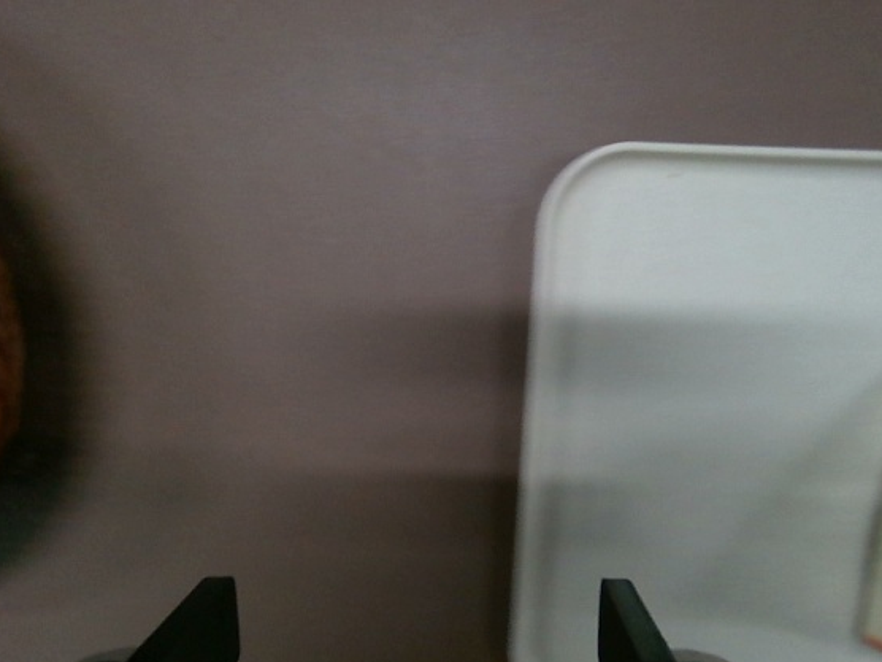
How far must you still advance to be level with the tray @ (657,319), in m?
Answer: 0.11 meters
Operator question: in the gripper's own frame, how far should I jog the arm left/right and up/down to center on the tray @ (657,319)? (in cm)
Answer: Right 9 centimeters and up 6 centimeters
